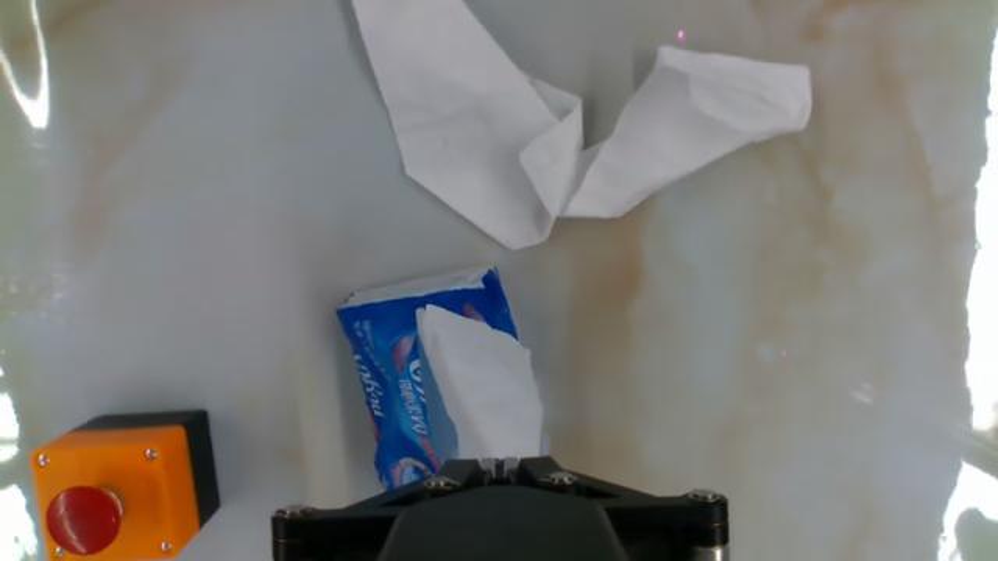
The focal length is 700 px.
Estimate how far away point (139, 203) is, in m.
0.45
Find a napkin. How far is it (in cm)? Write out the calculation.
Location: (476, 357)
Edges: (439, 390), (531, 369)
Span in the image = sqrt((531 - 439)**2 + (390 - 369)**2) = 94 px
Physical span ~ 5.1 cm
Distance = focal length * physical span / span in the image = 700 * 5.1 / 94 = 38.0 cm
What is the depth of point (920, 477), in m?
0.46
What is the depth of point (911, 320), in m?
0.45
